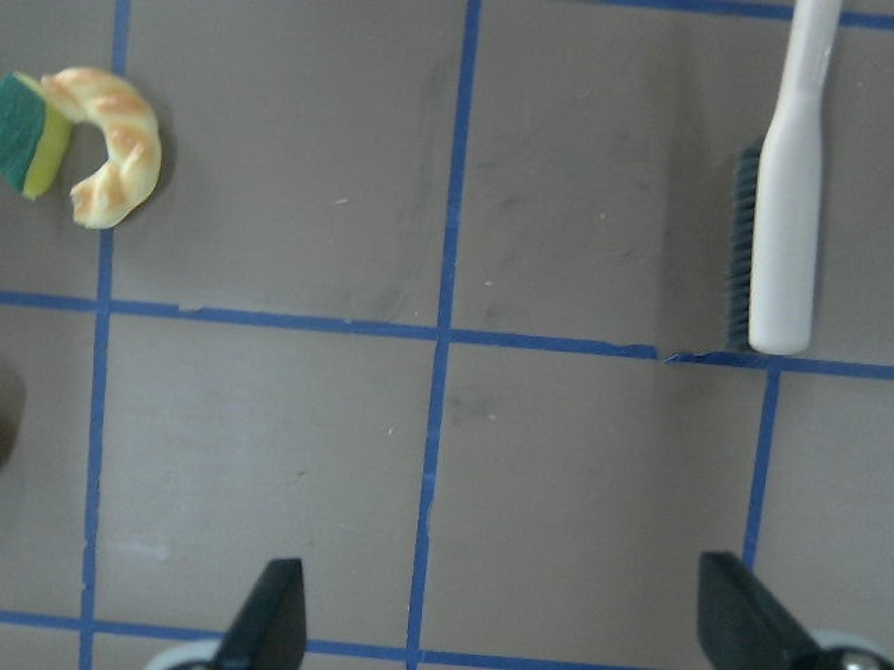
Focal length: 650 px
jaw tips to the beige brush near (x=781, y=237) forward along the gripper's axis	10 inches
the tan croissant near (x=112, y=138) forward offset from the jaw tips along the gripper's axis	11 inches
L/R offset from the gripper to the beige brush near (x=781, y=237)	right: 7 inches
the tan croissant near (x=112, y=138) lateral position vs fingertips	left: 9 inches
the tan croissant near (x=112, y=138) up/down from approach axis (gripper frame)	up: 6 inches
